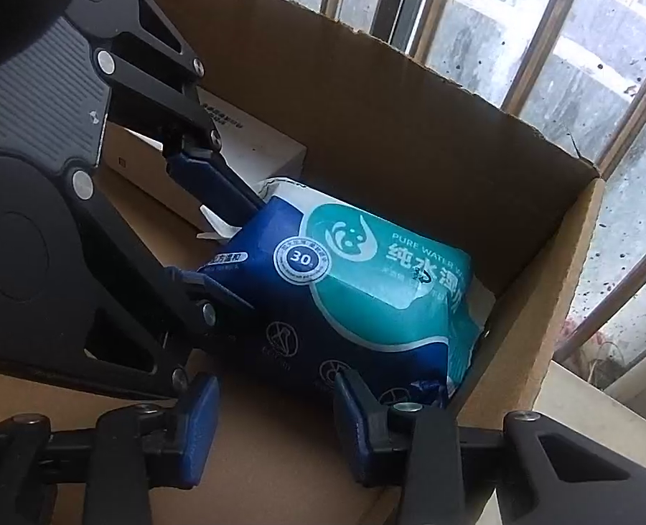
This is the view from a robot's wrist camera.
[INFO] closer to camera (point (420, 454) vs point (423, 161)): point (420, 454)
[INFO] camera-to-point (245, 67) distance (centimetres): 29.5
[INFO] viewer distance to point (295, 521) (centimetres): 20.5
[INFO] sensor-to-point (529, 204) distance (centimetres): 26.0
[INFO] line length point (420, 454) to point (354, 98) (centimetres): 22.7
